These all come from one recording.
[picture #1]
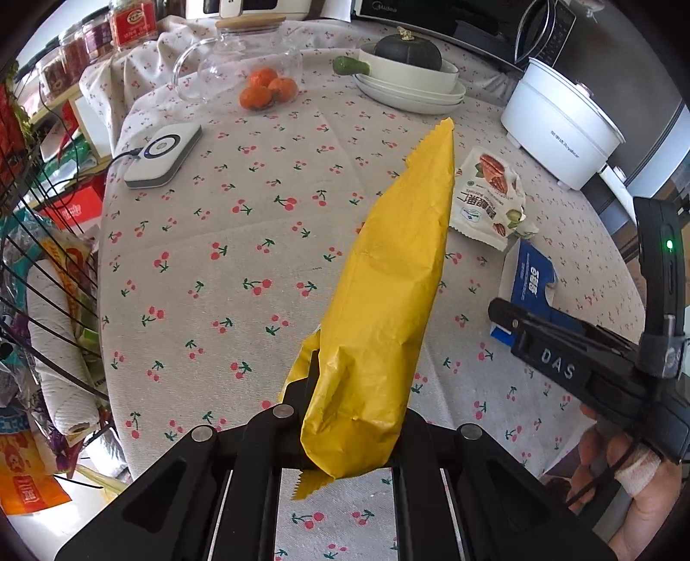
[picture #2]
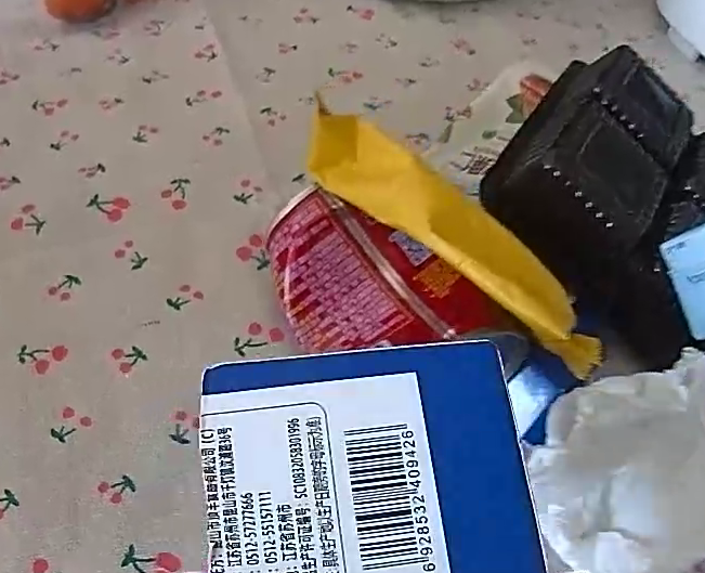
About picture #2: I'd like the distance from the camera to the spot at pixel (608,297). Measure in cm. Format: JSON {"value_cm": 23.1}
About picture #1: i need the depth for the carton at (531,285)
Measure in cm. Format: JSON {"value_cm": 16.6}
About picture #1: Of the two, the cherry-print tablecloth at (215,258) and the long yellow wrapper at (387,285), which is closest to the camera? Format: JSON {"value": "long yellow wrapper"}
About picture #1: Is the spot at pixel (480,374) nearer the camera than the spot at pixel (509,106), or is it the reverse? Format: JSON {"value": "spot at pixel (480,374)"}
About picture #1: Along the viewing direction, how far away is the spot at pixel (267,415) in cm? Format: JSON {"value_cm": 7.7}
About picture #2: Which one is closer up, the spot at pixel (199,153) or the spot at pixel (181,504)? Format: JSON {"value": "spot at pixel (181,504)"}
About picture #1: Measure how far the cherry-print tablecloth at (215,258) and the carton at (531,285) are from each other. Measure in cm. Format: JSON {"value_cm": 23.5}
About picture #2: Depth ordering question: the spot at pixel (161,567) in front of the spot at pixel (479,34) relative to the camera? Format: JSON {"value": true}
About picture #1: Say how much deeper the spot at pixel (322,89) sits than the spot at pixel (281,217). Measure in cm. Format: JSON {"value_cm": 10.6}
